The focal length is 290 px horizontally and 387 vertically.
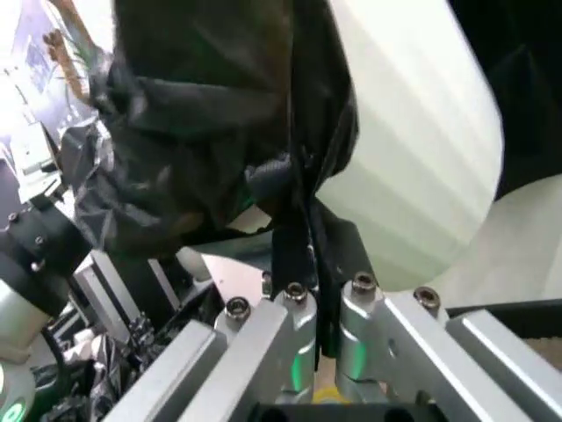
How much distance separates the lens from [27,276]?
0.647ft

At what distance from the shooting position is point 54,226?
8.33 inches

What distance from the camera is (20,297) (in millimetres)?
196

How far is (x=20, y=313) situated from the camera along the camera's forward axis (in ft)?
0.640

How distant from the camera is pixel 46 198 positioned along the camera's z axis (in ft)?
0.709

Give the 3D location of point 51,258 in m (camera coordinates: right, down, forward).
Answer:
(-0.167, 0.025, 0.208)

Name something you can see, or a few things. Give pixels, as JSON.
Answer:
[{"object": "bag", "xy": [294, 212]}]

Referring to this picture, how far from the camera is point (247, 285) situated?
2.672 feet

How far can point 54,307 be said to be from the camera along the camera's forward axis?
20.9 centimetres

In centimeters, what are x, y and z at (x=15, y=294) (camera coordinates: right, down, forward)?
(-18.1, 4.2, 19.5)

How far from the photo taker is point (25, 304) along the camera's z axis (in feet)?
0.645
